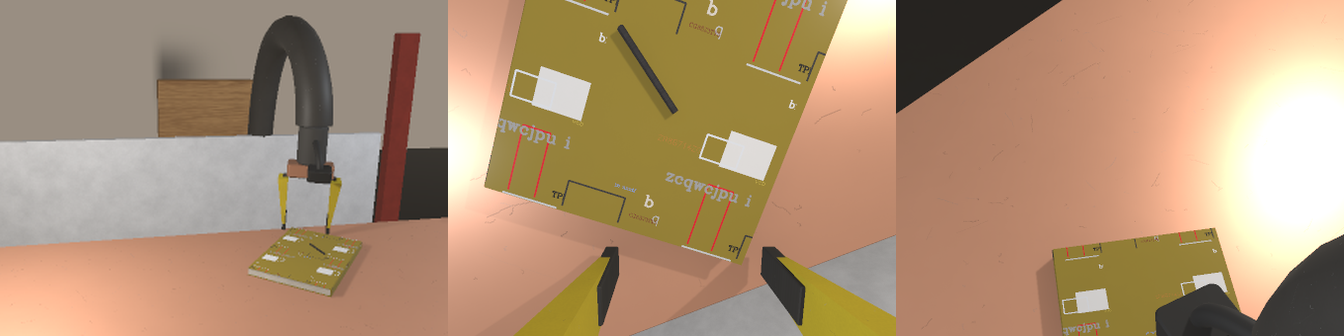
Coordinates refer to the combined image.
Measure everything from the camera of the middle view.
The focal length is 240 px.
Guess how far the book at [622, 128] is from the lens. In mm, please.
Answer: 124 millimetres
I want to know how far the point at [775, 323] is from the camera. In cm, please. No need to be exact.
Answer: 52 centimetres
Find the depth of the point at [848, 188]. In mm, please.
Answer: 150 millimetres
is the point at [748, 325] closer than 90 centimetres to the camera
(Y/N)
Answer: Y
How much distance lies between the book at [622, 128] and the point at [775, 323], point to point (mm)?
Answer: 589 millimetres
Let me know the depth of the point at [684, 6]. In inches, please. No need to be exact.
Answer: 5 inches
